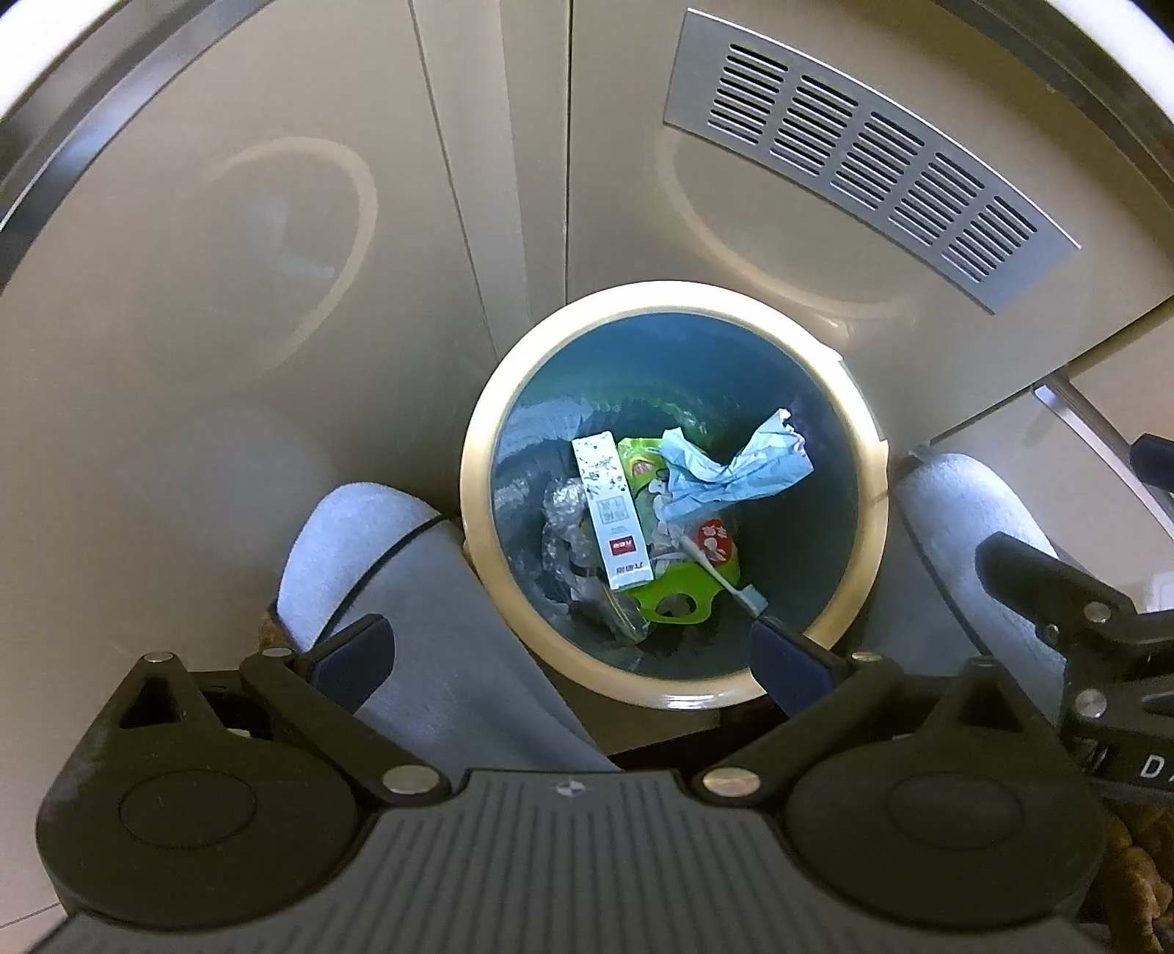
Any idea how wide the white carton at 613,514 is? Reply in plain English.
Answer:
The real-world width of the white carton at 613,514 is close to 3.9 cm.
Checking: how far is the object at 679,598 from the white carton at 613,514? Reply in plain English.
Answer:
The direct distance between the object at 679,598 and the white carton at 613,514 works out to 9.4 cm.
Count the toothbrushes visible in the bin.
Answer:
One toothbrush
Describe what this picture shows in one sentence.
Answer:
A gripper is held above a round bin with a cream rim and blue-green inside, containing a white box, a toothbrush, crumpled light blue paper and other trash, with a person's gray-clad legs on either side and beige panels behind.
